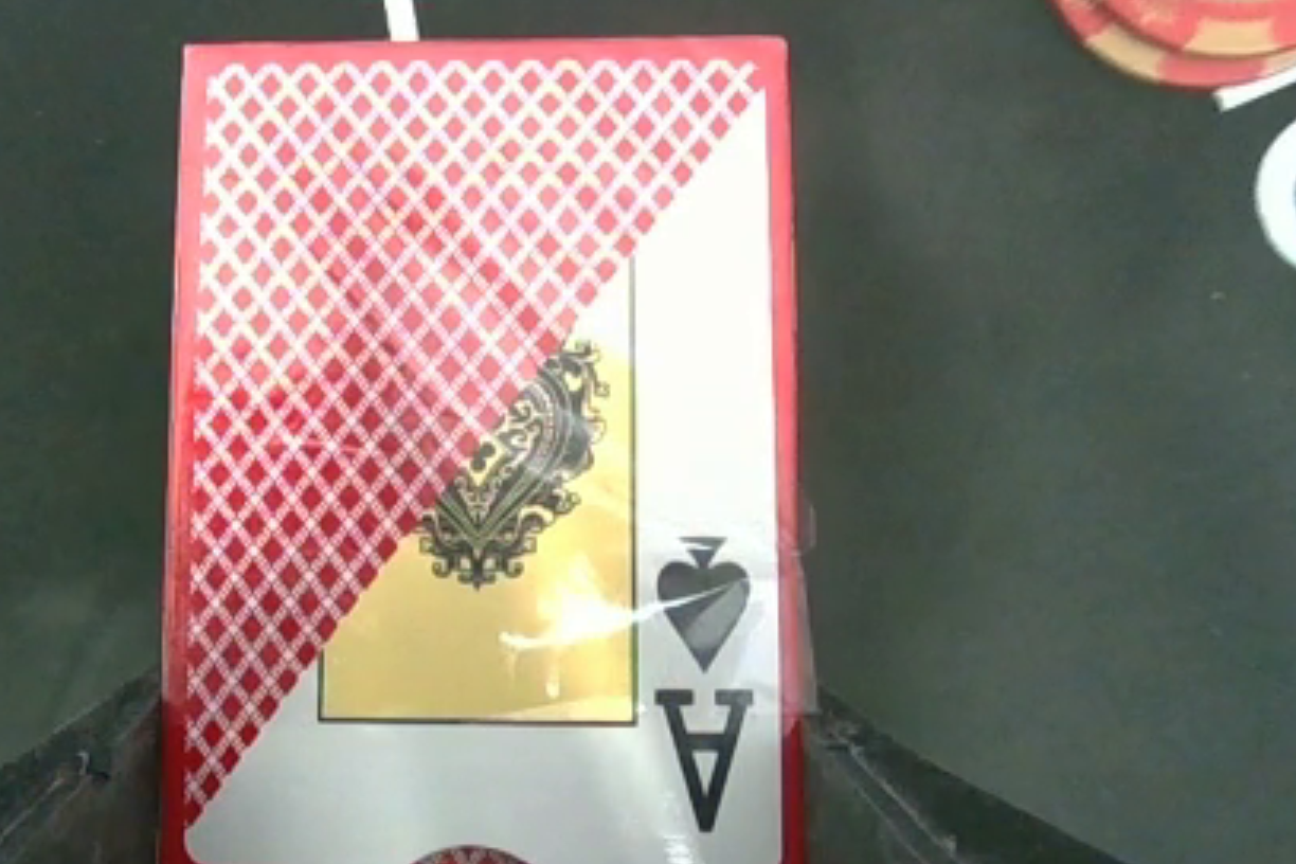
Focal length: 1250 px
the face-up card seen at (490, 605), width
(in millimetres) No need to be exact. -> 63 mm
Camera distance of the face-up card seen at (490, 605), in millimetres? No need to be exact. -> 122 mm
